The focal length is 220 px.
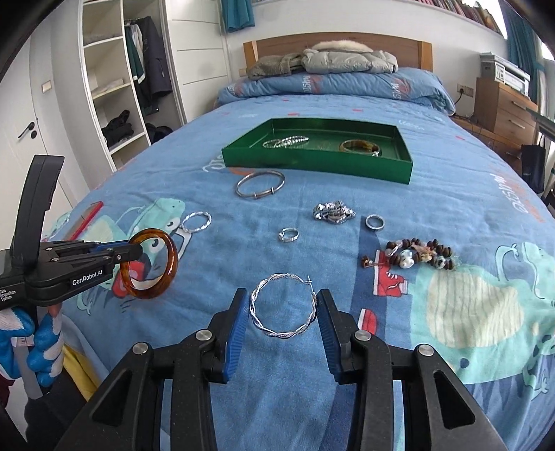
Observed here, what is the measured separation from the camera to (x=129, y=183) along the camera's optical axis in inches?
17.32

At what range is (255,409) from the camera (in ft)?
0.341

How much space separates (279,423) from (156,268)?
20.5 centimetres

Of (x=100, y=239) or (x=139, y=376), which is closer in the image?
(x=139, y=376)

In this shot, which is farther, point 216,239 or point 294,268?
point 216,239

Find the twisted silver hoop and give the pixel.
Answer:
(282, 306)

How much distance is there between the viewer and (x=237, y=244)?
0.224 meters

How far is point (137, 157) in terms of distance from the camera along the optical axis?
0.647 m

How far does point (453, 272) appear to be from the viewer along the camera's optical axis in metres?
0.151

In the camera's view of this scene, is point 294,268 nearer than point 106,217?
Yes

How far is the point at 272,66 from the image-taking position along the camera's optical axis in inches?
44.61

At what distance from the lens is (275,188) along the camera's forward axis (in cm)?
28.9

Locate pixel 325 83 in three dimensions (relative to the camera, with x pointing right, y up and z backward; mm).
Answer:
(280, 861, -1087)

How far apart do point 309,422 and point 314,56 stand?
59.86 inches

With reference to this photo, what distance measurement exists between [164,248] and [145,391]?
0.223 meters

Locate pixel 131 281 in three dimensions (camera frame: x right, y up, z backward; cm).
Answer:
(-15.6, -5.7, -18.7)

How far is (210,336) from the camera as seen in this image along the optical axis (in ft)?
0.232

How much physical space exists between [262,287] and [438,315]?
0.153 meters

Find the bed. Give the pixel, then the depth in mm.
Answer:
(436,195), 238 mm

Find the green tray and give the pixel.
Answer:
(313,166)
